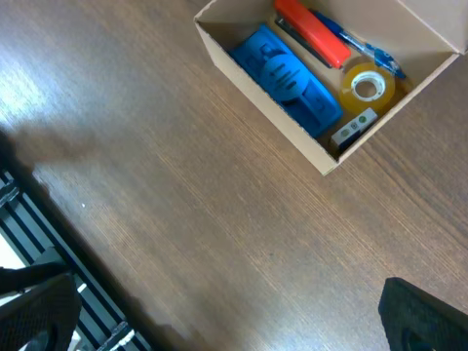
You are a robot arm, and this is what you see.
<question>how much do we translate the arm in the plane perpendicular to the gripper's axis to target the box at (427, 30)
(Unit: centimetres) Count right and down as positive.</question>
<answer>[16.5, -7.2]</answer>
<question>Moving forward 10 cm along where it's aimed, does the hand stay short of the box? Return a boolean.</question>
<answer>true</answer>
